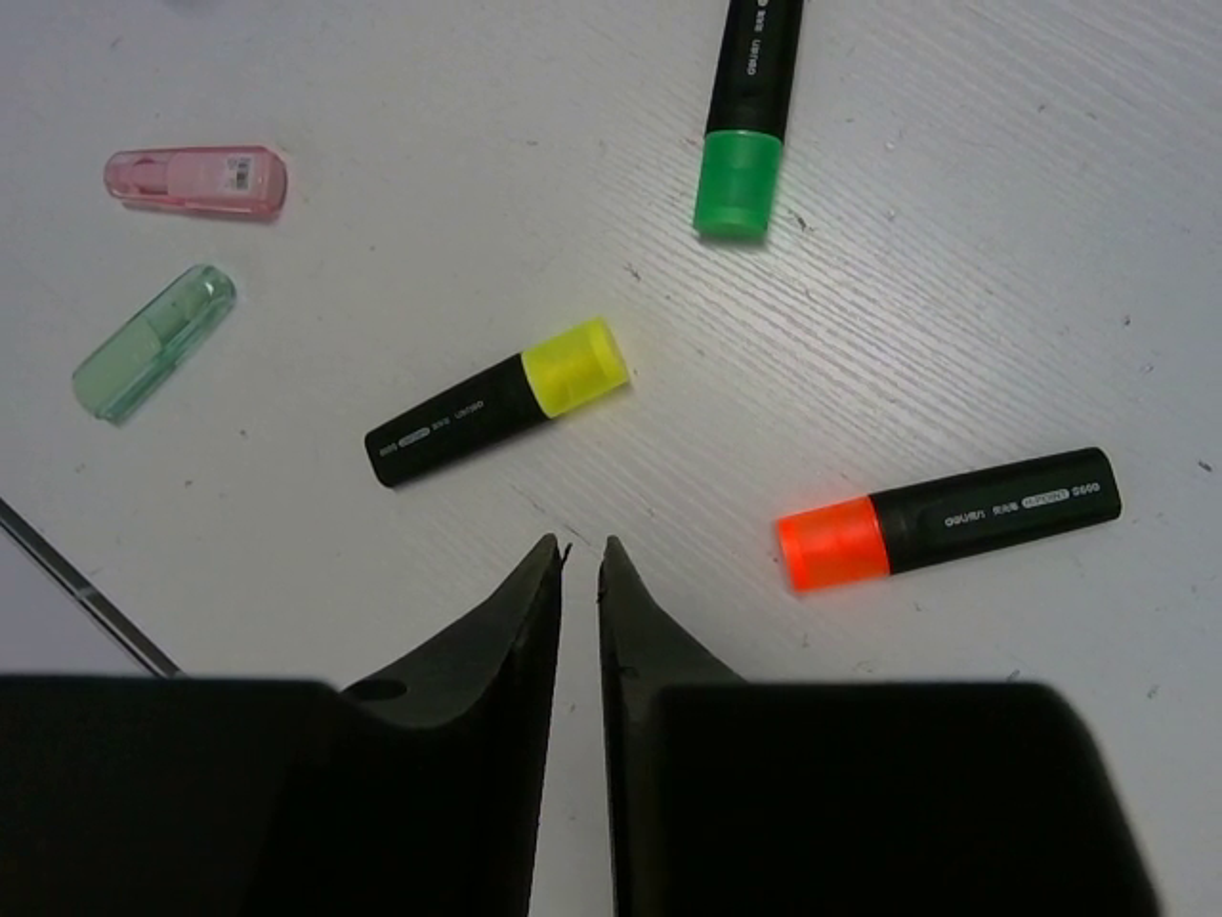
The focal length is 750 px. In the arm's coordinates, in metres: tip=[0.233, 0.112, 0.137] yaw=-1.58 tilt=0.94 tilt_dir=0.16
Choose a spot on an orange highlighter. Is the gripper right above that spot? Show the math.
Orange highlighter: pixel (884, 533)
Going straight down, the gripper lands at: (673, 528)
Gap right in the picture ≈ 0.071 m
Gap up in the picture ≈ 0.000 m
Picture right, in the arm's axes = (cos(yaw), sin(yaw)) = (cos(-1.58), sin(-1.58)) = (-0.009, -1.000)
Picture up, in the arm's axes = (-sin(yaw), cos(yaw)) = (1.000, -0.009)
Move = gap right * picture right + gap up * picture up = 0.071 * (-0.009, -1.000) + 0.000 * (1.000, -0.009) = (-0.001, -0.071) m
New position = tip + move = (0.233, 0.112) + (-0.001, -0.071) = (0.232, 0.041) m
Distance to move = sqrt((-0.001)^2 + (-0.071)^2) = 0.071 m
Lined up (within 0.02 m)? 0.071 >= 0.02, so no
